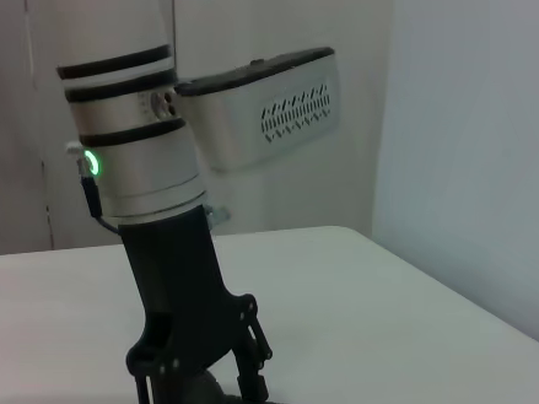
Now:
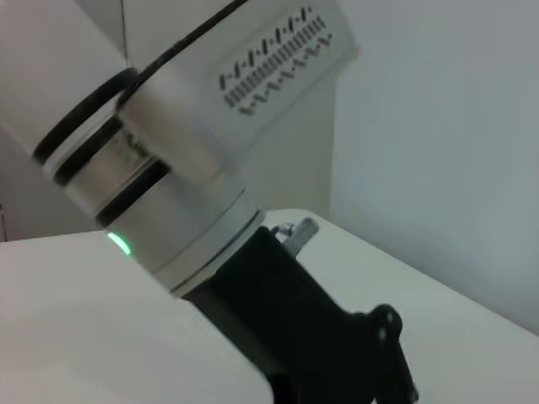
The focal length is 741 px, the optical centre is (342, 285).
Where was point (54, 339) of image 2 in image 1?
[102, 347]
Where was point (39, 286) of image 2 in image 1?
[89, 294]
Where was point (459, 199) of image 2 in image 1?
[504, 225]
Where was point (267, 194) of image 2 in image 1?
[307, 207]
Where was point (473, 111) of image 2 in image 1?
[521, 138]
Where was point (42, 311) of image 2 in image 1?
[91, 318]
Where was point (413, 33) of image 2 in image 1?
[464, 58]
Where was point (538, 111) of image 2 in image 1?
out of view
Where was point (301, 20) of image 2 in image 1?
moved
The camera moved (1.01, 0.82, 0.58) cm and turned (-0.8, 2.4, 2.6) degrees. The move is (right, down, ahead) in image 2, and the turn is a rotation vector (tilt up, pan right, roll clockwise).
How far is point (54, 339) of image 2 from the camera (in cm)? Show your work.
Match in image 1: (102, 347)
Lens distortion: small
With the camera's turn undone = (102, 347) rotated by (0.8, -2.4, -2.6) degrees = (70, 349)
Parallax in x = 70 - 54 = 16 px
Pixels from centre = 70 - 342 = -272 px
Depth = (focal length * move right - pixels from centre * move ahead) / parallax = (741 * 1.01 - (-272) * 0.58) / 16 = (748.41 - (-157.76)) / 16 = 906.17 / 16 = 56.6 cm
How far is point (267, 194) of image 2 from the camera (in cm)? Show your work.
Match in image 1: (307, 207)
Lens distortion: small
With the camera's turn undone = (307, 207) rotated by (0.8, -2.4, -2.6) degrees = (272, 199)
Parallax in x = 272 - 267 = 5 px, too small to triangulate
Depth: about 142.3 cm
